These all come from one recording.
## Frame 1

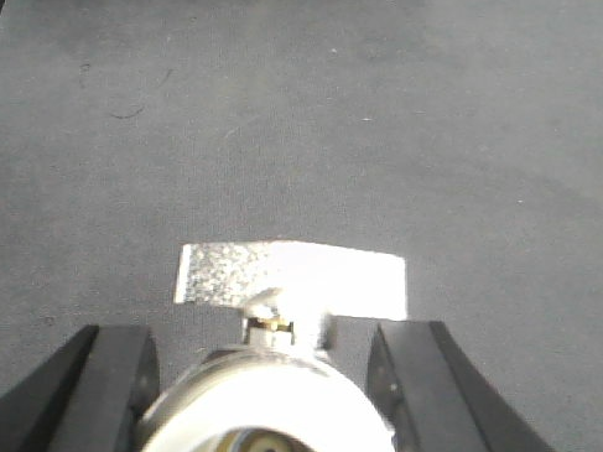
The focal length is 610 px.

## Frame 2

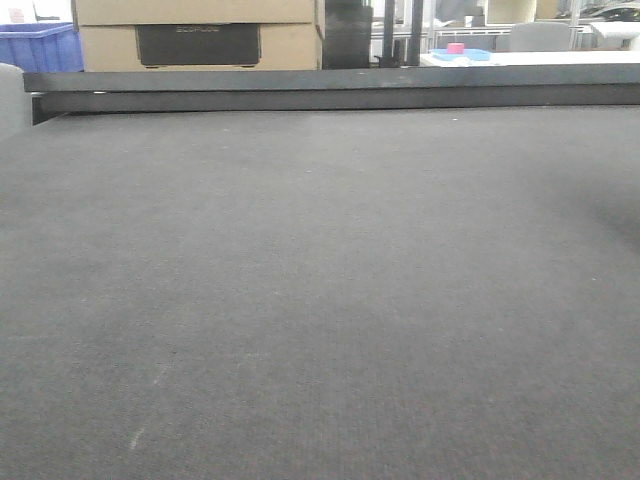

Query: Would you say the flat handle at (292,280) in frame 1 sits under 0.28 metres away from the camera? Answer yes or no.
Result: Yes
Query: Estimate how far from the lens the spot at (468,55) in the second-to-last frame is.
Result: 0.743 metres
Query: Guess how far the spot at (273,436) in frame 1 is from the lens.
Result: 0.114 metres
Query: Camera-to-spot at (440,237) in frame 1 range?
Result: 0.590 metres
